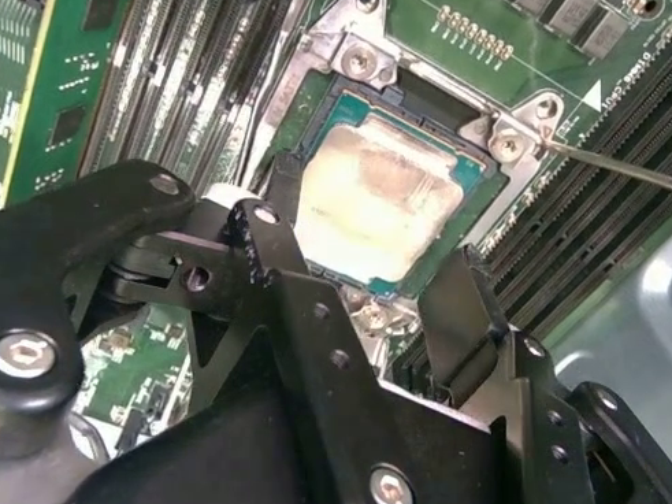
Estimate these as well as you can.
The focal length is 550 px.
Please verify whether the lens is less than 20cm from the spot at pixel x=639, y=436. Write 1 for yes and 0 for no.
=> 1
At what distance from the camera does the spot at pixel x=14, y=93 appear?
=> 14.4cm
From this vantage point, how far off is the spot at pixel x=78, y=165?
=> 14.9cm
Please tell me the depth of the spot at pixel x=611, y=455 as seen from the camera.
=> 9.9cm
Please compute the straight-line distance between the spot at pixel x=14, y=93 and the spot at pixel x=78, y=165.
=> 2.4cm
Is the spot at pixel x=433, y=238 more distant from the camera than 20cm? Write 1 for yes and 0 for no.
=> 0
